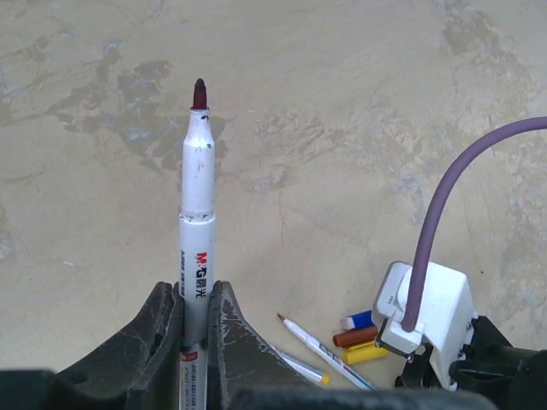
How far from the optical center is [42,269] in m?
0.362

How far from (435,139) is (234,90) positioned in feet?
0.753

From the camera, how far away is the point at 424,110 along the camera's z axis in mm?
527

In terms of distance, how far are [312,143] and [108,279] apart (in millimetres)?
245

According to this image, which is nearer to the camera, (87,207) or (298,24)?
(87,207)

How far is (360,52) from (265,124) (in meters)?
0.154

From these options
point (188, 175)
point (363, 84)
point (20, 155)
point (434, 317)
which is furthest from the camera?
point (363, 84)

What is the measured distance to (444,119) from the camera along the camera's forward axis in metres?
0.531

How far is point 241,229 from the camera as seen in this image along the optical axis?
424 millimetres

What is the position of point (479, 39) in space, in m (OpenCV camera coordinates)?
(0.251, -0.203, 0.585)

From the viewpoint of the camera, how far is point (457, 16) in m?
0.588

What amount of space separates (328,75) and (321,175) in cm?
12.1

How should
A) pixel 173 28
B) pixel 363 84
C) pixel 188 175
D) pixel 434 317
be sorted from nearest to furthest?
pixel 188 175 < pixel 434 317 < pixel 173 28 < pixel 363 84

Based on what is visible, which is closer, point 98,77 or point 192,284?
point 192,284

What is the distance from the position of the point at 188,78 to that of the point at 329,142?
0.532ft

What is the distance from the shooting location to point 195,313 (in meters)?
0.121

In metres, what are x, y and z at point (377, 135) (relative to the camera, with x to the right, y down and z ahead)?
(0.110, -0.075, 0.499)

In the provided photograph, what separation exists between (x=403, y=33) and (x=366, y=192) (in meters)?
0.215

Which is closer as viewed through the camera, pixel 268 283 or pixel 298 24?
pixel 268 283

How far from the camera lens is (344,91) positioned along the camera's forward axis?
50.5 cm

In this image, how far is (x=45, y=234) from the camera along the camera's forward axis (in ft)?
1.219

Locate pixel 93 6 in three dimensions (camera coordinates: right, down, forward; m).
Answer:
(-0.189, -0.209, 0.454)

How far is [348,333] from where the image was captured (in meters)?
0.412
